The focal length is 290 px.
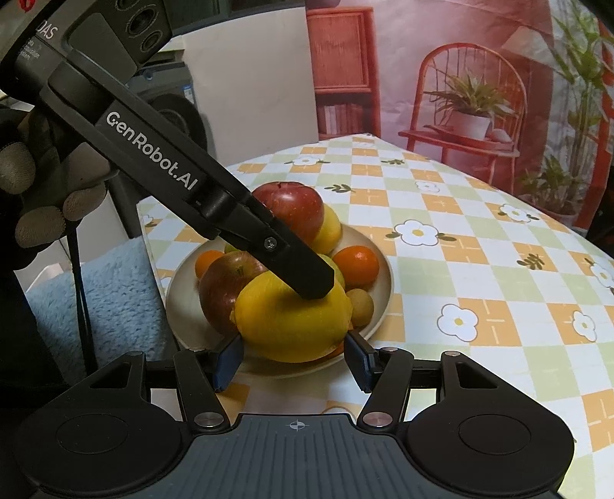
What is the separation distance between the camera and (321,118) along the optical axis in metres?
0.858

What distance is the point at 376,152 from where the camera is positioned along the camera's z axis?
55.3cm

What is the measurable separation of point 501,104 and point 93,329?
1.139 m

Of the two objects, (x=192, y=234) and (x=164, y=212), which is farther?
(x=164, y=212)

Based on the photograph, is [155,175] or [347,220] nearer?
[155,175]

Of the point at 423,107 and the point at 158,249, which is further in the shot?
the point at 423,107

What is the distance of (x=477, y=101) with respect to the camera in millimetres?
664

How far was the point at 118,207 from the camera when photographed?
0.930m

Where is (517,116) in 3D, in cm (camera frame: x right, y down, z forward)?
(74.5, -50.7, 63.5)

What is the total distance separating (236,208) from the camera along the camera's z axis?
8.3cm

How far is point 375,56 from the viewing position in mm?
674

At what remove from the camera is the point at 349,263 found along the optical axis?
0.237m

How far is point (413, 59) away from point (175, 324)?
3.063 ft

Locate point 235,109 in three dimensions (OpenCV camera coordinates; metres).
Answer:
(-0.275, -0.747, 1.181)

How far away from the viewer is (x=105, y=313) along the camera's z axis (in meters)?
0.260

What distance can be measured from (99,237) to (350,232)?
38.54 inches

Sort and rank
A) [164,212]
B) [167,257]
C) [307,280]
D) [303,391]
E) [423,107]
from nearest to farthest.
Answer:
[307,280]
[303,391]
[167,257]
[164,212]
[423,107]

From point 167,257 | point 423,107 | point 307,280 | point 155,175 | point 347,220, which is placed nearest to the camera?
point 155,175

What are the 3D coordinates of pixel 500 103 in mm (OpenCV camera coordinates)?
(673, -537, 634)

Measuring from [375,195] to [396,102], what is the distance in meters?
0.594

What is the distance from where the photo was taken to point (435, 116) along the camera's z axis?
75.1cm

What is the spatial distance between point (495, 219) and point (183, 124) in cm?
125.9

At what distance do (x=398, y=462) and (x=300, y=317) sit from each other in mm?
80
